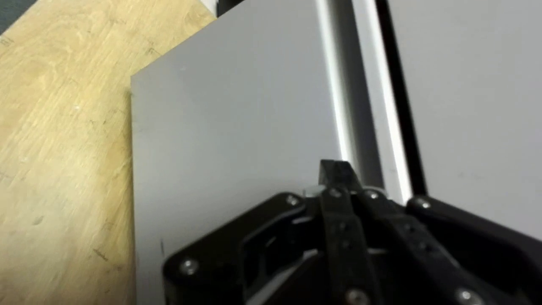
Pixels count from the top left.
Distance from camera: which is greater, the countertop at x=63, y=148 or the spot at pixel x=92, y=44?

The spot at pixel x=92, y=44.

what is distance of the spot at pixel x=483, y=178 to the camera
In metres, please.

0.184 metres.

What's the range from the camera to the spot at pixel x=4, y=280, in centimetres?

28.5 centimetres.

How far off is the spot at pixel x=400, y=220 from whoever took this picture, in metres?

0.110 metres.

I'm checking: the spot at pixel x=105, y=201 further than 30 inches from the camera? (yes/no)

No.

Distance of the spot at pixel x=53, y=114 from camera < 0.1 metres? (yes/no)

No.

